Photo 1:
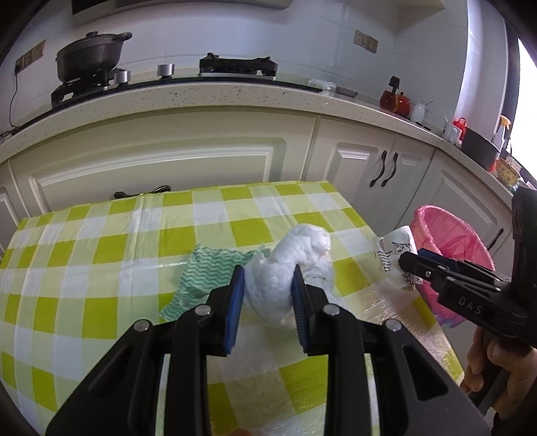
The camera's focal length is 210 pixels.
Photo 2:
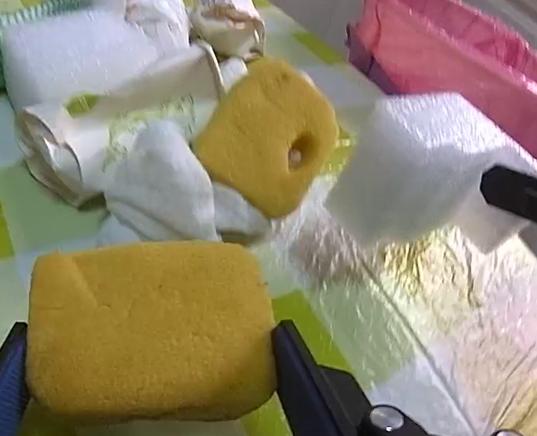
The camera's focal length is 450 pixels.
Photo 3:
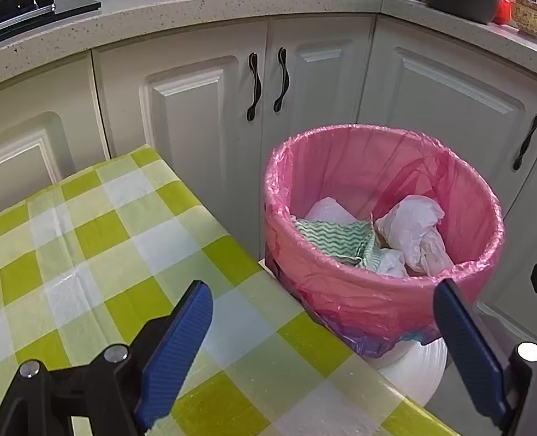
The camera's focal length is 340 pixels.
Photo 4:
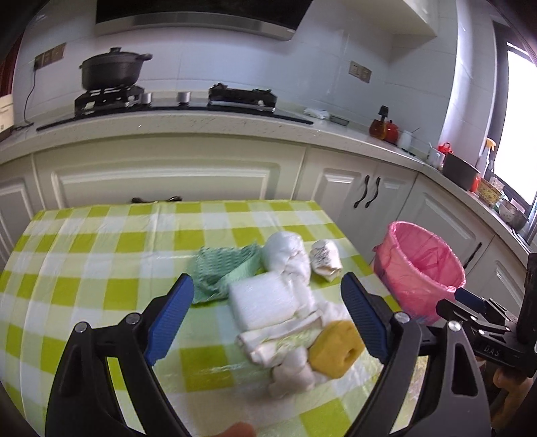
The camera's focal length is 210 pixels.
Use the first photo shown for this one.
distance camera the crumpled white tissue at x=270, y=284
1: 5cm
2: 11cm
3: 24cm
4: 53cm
2
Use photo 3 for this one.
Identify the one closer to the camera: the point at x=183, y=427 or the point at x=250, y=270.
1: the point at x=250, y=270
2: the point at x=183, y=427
2
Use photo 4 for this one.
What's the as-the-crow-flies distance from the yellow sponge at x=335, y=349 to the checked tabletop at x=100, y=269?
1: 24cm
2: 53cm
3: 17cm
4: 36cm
4
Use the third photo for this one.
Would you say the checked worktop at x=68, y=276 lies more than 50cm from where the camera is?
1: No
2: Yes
1
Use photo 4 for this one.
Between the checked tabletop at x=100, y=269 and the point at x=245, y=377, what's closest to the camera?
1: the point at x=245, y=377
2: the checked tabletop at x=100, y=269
1
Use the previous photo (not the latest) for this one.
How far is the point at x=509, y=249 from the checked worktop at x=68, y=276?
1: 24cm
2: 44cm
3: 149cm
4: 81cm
4
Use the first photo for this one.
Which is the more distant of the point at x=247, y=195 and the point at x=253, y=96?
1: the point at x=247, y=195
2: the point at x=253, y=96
1
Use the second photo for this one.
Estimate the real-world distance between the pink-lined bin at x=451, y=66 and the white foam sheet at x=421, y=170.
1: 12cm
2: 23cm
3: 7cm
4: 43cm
2
